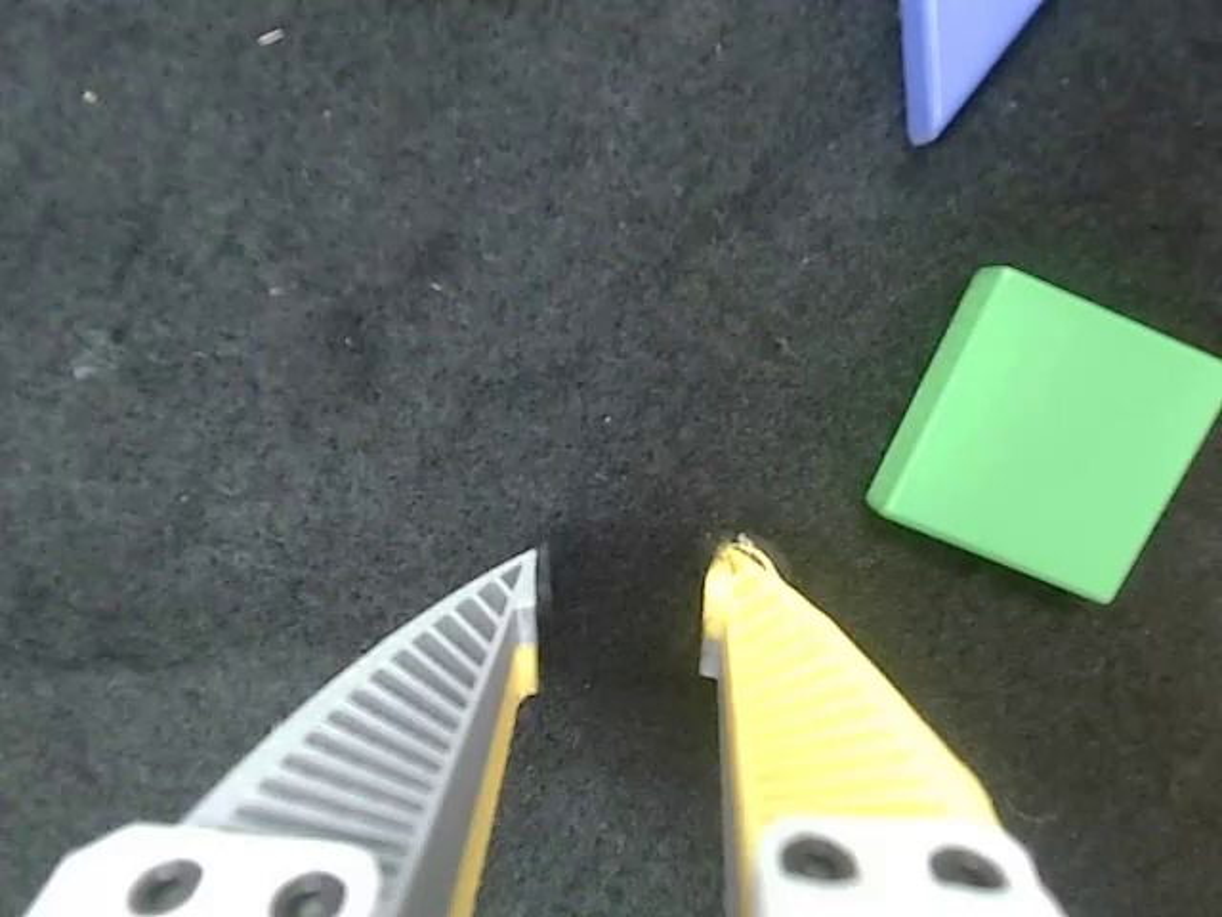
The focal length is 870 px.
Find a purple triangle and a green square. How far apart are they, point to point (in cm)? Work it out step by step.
Purple triangle: pixel (965, 46), depth ≈ 11.8 cm
Green square: pixel (1049, 436), depth ≈ 12.6 cm
Offset in the image plane ≈ 5.5 cm
Depth offset = 12.6 - 11.8 = 0.8 cm
Distance = sqrt(offset in the image plane^2 + depth offset^2) = sqrt(5.5^2 + 0.8^2) = 5.6 cm
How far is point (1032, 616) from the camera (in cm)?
14.1
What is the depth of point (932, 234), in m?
0.13
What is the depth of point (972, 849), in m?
0.07
